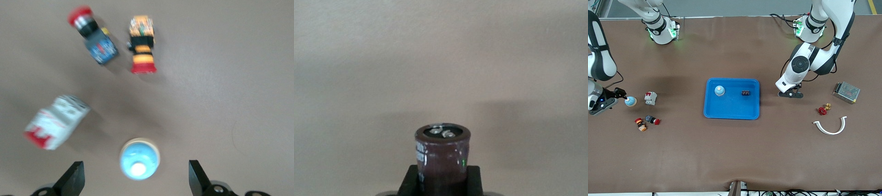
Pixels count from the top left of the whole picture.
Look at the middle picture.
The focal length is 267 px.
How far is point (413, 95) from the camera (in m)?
0.219
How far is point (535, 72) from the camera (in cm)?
20.5
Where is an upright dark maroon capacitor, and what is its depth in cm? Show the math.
Location: (442, 170)
Endpoints: (420, 185), (464, 185)
Size in pixels = 464 - 420 = 44 px
True size: about 2.3 cm
Depth = focal length * true size / size in pixels = 267 * 2.3 / 44 = 14.0 cm
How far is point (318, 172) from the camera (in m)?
0.248
